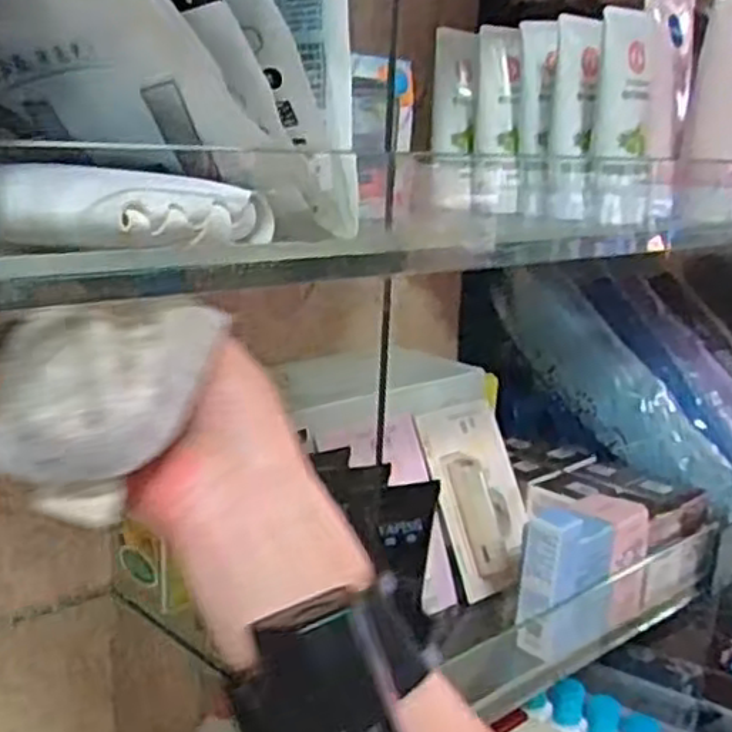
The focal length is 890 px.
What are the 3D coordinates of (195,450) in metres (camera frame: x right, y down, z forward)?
(-0.057, 0.028, 0.294)

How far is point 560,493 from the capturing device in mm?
647

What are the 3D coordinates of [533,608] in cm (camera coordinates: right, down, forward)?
(9.9, 14.5, 53.1)

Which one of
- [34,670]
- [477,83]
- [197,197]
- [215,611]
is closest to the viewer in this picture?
[215,611]

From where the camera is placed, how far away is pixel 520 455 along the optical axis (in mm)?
725

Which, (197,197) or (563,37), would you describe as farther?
(563,37)

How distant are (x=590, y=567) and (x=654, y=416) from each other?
0.195 m

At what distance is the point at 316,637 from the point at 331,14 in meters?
0.250

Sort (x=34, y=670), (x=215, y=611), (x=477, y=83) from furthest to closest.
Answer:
(x=477, y=83) → (x=34, y=670) → (x=215, y=611)

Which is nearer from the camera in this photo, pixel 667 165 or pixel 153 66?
pixel 153 66

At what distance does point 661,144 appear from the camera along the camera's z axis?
0.602 m

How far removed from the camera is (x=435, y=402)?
2.049 ft

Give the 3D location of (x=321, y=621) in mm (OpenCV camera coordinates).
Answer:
(-12, 68, 233)

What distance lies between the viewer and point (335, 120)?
0.372 meters

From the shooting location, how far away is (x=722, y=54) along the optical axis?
57.5cm

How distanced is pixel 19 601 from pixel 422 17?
0.539m

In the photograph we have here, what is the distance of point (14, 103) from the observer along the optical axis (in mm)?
336

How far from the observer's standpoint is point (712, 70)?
58.0cm

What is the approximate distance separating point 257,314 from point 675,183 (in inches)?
11.94

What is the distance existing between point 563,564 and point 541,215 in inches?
9.50

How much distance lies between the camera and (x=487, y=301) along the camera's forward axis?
79.5 cm

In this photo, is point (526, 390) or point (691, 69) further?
point (526, 390)

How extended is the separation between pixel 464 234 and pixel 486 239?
1.8 cm
